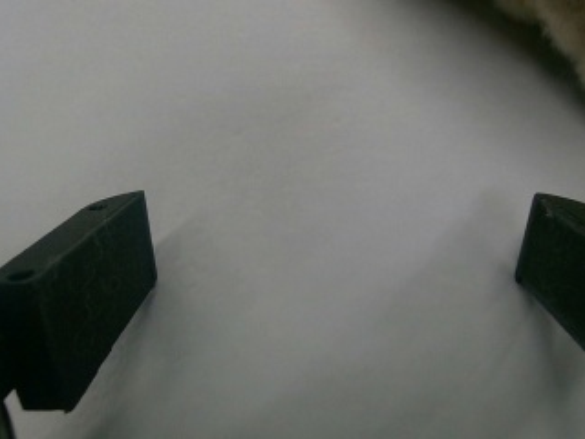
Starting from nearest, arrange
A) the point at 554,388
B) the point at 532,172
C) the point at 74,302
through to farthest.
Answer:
1. the point at 74,302
2. the point at 554,388
3. the point at 532,172

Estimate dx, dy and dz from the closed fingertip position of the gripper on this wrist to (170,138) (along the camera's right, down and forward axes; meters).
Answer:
(-0.051, -0.026, 0.008)

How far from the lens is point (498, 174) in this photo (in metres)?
0.11

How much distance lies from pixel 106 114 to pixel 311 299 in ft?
0.28

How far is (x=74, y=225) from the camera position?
73 millimetres

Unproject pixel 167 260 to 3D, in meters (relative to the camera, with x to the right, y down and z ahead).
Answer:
(-0.032, 0.011, 0.104)

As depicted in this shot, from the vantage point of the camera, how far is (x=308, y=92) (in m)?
0.12

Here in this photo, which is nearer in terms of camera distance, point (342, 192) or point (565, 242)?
point (565, 242)

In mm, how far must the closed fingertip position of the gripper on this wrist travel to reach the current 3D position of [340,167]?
17

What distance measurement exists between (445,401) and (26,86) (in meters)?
0.15

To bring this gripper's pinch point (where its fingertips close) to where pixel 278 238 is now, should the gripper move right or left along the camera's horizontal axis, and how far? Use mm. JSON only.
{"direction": "left", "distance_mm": 19}

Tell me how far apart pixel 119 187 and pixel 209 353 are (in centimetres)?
5.3

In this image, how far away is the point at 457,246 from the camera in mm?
102

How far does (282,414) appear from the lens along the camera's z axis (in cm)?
8.8

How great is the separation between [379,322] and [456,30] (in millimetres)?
105

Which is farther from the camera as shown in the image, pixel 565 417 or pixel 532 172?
pixel 532 172

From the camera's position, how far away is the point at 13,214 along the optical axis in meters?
0.11

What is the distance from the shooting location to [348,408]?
88 mm

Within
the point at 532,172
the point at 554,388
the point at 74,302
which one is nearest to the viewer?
the point at 74,302

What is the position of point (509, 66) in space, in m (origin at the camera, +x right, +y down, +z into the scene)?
(0.071, -0.050, 0.127)

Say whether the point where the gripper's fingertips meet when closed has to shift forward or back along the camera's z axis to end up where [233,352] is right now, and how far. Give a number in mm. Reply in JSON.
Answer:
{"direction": "back", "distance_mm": 17}

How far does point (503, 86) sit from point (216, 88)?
9.2 centimetres

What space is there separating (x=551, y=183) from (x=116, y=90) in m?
0.13

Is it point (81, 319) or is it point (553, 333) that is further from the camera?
point (553, 333)

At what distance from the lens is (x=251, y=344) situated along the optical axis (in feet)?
0.31

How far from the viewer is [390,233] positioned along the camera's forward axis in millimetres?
104

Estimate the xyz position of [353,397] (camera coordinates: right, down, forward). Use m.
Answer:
(0.014, 0.040, 0.088)
